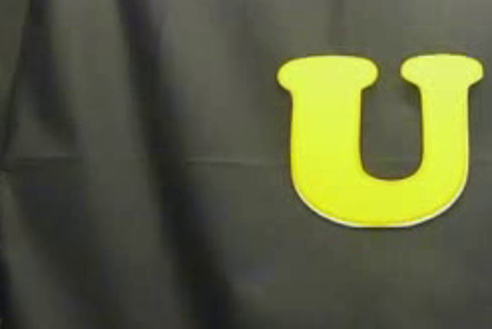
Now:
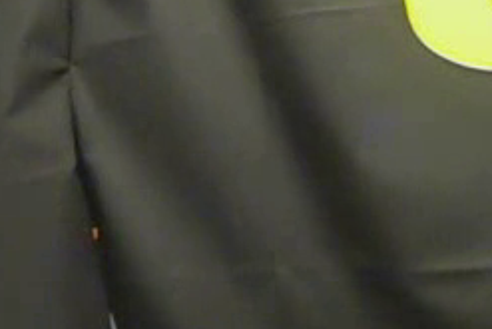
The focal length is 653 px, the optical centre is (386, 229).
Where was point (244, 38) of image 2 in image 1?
[150, 172]
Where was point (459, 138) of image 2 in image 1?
[318, 277]
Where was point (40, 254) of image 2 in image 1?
out of view
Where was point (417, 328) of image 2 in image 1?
out of view
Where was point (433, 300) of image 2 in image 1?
out of view
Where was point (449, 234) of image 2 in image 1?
out of view
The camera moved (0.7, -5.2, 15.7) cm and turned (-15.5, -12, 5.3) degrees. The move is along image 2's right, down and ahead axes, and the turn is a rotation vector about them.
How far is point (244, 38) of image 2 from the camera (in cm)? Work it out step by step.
In image 1: (150, 172)
Lens distortion: too large to triangulate
Estimated depth ≈ 85.9 cm
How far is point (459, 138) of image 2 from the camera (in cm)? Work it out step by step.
In image 1: (318, 277)
Lens distortion: too large to triangulate
Estimated depth ≈ 85.3 cm
